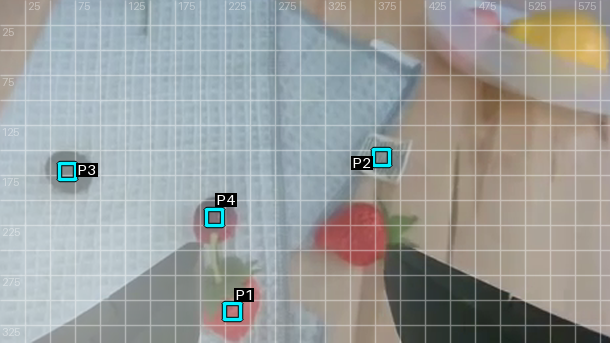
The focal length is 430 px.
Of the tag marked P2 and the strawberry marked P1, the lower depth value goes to the strawberry.
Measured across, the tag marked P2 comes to 1.1 inches.
